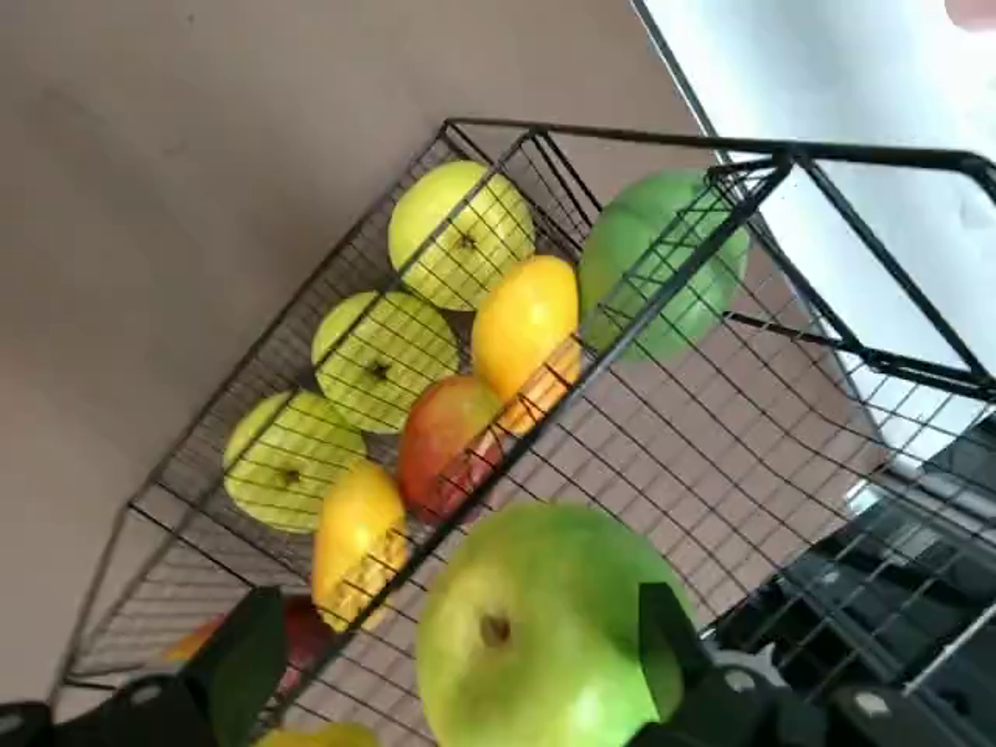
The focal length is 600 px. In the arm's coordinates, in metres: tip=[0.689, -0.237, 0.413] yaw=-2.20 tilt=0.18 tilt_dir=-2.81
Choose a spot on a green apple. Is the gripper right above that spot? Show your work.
Green apple: pixel (536, 637)
Where the gripper would land: (447, 475)
Error right in the picture ~ 0.016 m
Error up in the picture ~ -0.010 m
Picture right, in the arm's axes = (cos(yaw), sin(yaw)) = (cos(-2.20), sin(-2.20)) = (-0.589, -0.808)
Picture up, in the arm's axes = (-sin(yaw), cos(yaw)) = (0.808, -0.589)
Move = error right * picture right + error up * picture up = 0.016 * (-0.589, -0.808) + (-0.010) * (0.808, -0.589) = (-0.018, -0.007) m
Goal = tip + move = (0.689, -0.237) + (-0.018, -0.007) = (0.671, -0.244) m
Distance to move = sqrt((-0.018)**2 + (-0.007)**2) = 0.019 m
Lined up (within 0.02 m)? 0.019 < 0.02, so yes
